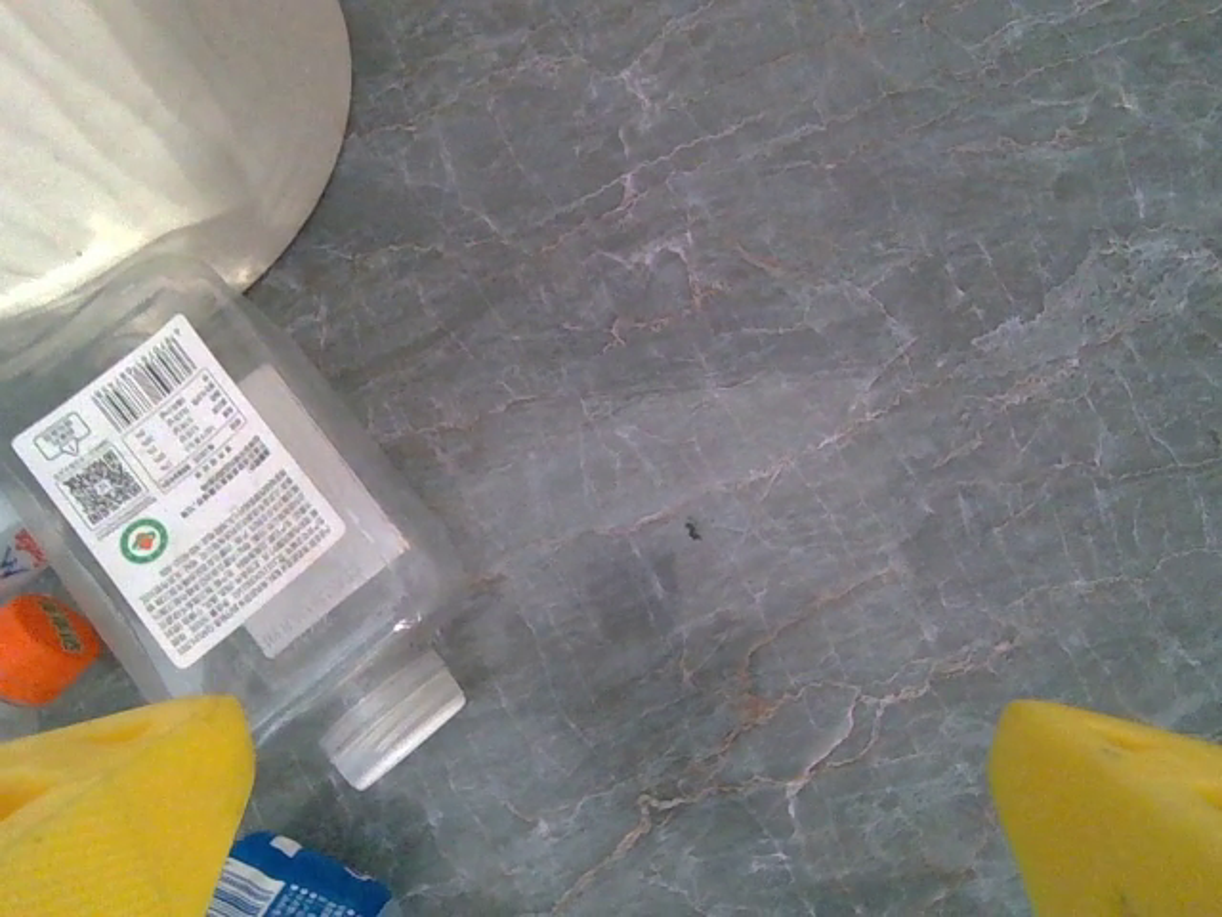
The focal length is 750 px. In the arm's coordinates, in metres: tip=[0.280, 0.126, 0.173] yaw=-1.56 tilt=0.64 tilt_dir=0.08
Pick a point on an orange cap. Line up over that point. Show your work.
Orange cap: pixel (48, 644)
Going straight down, the gripper lands at: (646, 646)
Error right in the picture: about -0.177 m
Error up in the picture: about 0.002 m
Picture right, in the arm's axes = (cos(yaw), sin(yaw)) = (cos(-1.56), sin(-1.56)) = (0.011, -1.000)
Picture up, in the arm's axes = (-sin(yaw), cos(yaw)) = (1.000, 0.011)
Move = error right * picture right + error up * picture up = -0.177 * (0.011, -1.000) + 0.002 * (1.000, 0.011) = (0.000, 0.177) m
New position = tip + move = (0.280, 0.126) + (0.000, 0.177) = (0.280, 0.303) m
Distance to move = sqrt(0.000^2 + 0.177^2) = 0.177 m
Already lined up (within 0.02 m)? 0.177 >= 0.02, so no
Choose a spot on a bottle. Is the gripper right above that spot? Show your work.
Bottle: pixel (214, 507)
Going straight down, the gripper lands at: (646, 646)
Error right in the picture: about -0.121 m
Error up in the picture: about 0.041 m
Picture right, in the arm's axes = (cos(yaw), sin(yaw)) = (cos(-1.56), sin(-1.56)) = (0.011, -1.000)
Picture up, in the arm's axes = (-sin(yaw), cos(yaw)) = (1.000, 0.011)
Move = error right * picture right + error up * picture up = -0.121 * (0.011, -1.000) + 0.041 * (1.000, 0.011) = (0.040, 0.121) m
New position = tip + move = (0.280, 0.126) + (0.040, 0.121) = (0.320, 0.247) m
Distance to move = sqrt(0.040^2 + 0.121^2) = 0.127 m
Lined up (within 0.02 m)? 0.127 >= 0.02, so no
